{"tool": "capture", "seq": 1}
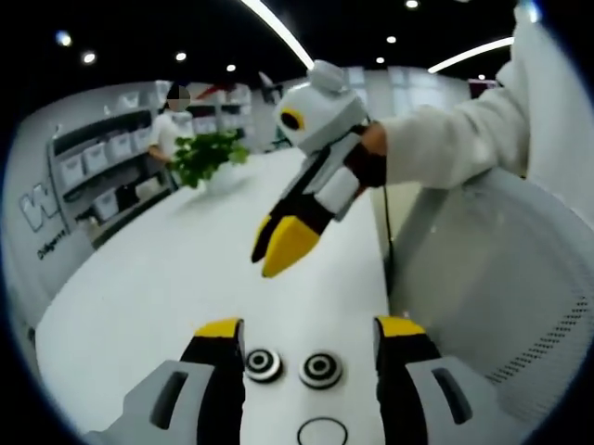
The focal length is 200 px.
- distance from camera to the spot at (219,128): 2.9 m.
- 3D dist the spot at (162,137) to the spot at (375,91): 4.7 m.
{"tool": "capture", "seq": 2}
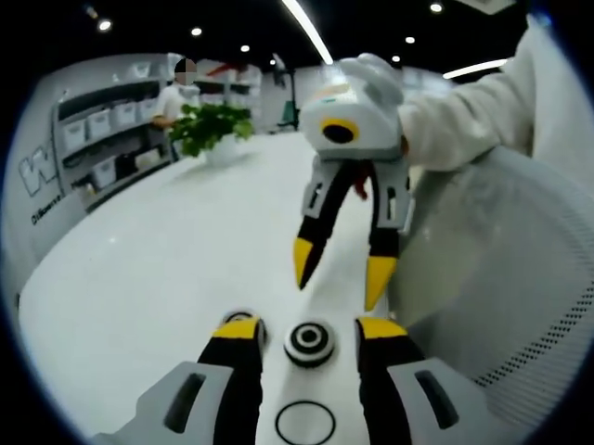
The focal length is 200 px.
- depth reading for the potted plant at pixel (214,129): 0.6 m.
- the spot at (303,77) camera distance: 4.0 m.
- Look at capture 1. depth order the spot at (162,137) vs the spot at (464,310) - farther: The spot at (162,137).
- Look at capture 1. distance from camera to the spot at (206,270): 0.3 m.
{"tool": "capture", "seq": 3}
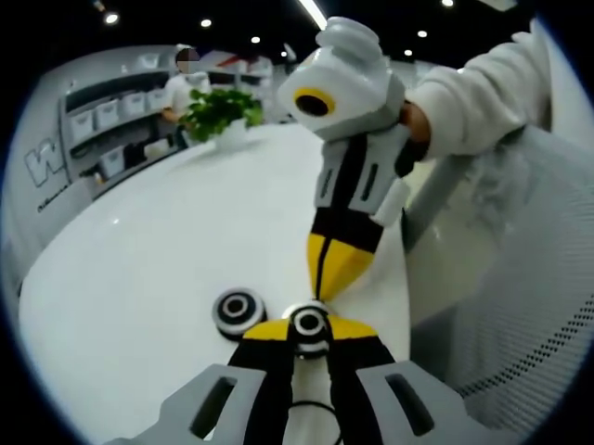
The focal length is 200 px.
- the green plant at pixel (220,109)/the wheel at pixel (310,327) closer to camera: The wheel.
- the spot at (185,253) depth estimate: 0.2 m.
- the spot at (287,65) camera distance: 1.5 m.
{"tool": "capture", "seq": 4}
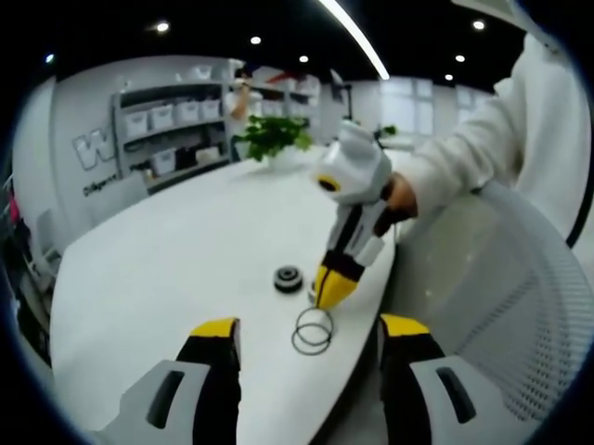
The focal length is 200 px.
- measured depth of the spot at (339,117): 4.6 m.
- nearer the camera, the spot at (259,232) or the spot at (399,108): The spot at (259,232).
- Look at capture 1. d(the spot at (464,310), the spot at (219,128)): 3.7 m.
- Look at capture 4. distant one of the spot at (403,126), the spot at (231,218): The spot at (403,126).
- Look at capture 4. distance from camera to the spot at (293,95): 3.4 m.
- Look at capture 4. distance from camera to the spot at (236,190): 0.7 m.
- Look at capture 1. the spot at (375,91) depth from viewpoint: 3.8 m.
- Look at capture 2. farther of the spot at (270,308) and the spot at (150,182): The spot at (150,182).
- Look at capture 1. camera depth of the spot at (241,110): 3.6 m.
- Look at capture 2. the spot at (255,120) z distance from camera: 3.8 m.
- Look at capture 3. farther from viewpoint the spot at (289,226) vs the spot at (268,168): The spot at (268,168).
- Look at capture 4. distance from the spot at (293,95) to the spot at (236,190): 3.7 m.
